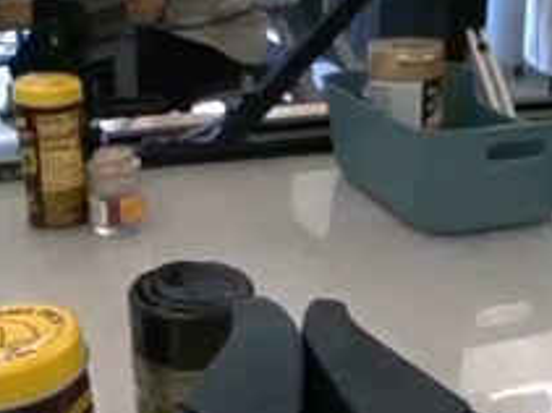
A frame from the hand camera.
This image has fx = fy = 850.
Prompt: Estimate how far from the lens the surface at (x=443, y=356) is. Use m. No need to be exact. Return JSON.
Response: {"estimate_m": 0.50}

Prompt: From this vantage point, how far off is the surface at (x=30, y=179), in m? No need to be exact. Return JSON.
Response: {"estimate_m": 0.64}

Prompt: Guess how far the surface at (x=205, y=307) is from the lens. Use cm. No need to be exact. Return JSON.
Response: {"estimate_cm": 30}

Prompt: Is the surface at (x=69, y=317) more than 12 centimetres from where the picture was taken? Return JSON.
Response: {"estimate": true}

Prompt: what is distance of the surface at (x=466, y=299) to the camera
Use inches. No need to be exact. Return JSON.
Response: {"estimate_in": 22}

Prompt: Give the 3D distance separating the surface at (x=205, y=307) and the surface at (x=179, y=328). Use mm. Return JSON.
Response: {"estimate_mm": 12}

